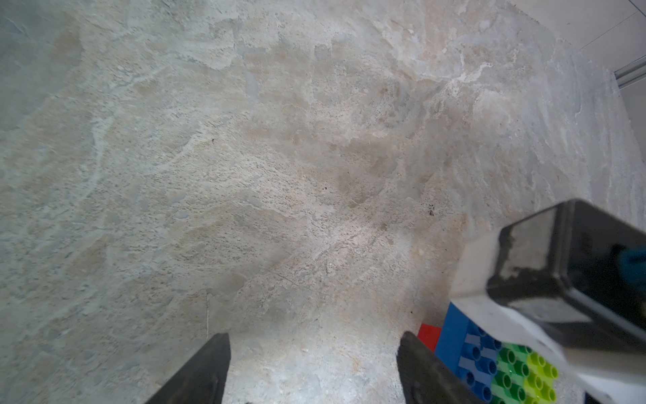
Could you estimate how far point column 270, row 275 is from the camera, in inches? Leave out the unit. 5.9
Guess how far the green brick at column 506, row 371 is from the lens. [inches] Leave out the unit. 5.3
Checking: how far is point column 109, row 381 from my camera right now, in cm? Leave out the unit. 11.2
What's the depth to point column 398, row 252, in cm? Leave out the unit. 19.0
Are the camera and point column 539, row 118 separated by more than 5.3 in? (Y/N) Y
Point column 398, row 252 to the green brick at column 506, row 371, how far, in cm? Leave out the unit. 9.1
